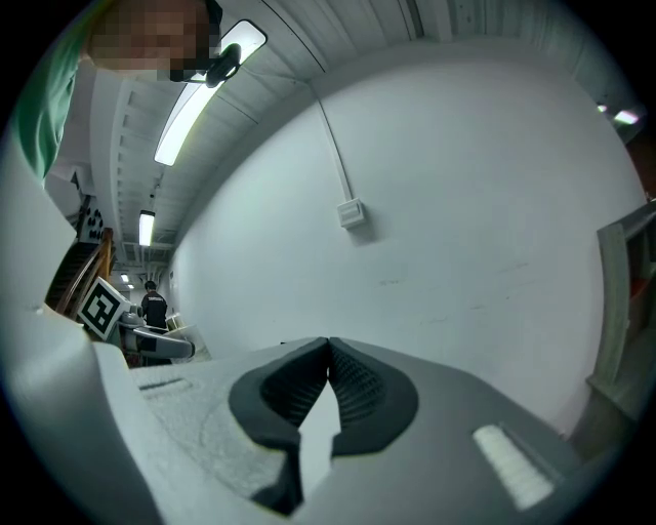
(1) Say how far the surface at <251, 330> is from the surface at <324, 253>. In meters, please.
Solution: 0.691 m
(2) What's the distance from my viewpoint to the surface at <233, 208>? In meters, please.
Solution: 1.048 m
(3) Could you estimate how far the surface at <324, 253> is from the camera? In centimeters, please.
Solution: 64.2 cm
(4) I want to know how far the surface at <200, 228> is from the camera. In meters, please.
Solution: 1.405 m
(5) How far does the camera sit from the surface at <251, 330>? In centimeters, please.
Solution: 85.7 cm
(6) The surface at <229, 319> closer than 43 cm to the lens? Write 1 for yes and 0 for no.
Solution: 0
